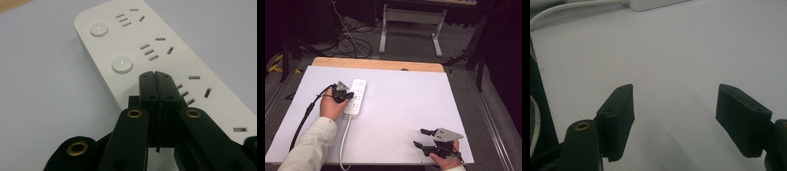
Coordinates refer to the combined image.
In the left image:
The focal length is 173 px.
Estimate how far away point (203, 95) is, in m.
0.110
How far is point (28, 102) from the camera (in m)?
0.150
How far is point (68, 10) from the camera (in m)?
0.207
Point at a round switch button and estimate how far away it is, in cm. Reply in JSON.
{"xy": [121, 64], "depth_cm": 12.2}
